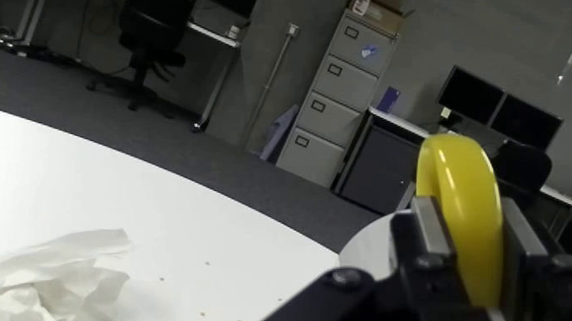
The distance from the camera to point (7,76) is 3.7 m.
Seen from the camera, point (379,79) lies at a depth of 4.3 m.
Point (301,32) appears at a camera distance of 4.4 m.
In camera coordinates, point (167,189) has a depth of 0.7 m.
